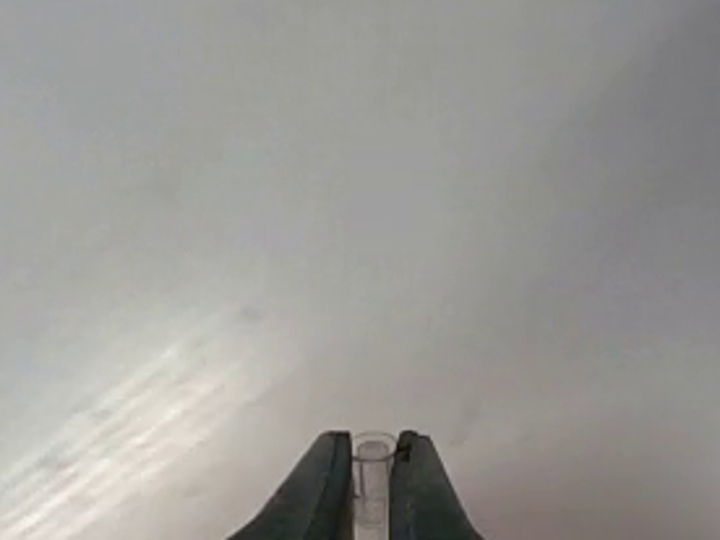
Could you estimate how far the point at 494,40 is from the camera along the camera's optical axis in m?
0.26

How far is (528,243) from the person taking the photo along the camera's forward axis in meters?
0.27

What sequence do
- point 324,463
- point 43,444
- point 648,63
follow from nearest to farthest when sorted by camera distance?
1. point 324,463
2. point 648,63
3. point 43,444

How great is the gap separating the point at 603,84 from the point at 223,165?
9.9 cm

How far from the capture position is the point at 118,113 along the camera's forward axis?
0.27m

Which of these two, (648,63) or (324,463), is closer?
(324,463)

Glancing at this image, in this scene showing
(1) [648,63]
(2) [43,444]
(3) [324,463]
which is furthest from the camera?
(2) [43,444]

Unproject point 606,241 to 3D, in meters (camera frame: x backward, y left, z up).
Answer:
(-0.264, -0.064, 0.007)

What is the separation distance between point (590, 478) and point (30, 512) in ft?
0.51

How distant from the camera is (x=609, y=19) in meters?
0.26

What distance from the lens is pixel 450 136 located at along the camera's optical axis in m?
0.26

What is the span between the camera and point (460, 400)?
0.890 feet

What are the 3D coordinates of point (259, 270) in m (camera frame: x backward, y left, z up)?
(-0.271, 0.026, 0.000)

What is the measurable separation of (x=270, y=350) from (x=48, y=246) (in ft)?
0.21

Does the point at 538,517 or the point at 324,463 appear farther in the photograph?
the point at 538,517

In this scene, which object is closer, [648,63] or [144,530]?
[648,63]

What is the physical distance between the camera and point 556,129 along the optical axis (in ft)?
0.86

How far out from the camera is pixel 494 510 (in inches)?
10.79

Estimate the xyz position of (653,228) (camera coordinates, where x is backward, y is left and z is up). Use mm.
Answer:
(-262, -76, 11)

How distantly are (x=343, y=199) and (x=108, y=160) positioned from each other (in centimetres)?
6.2

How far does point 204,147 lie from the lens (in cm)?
26.8

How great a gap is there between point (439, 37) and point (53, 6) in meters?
0.10

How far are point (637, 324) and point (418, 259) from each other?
2.36 inches
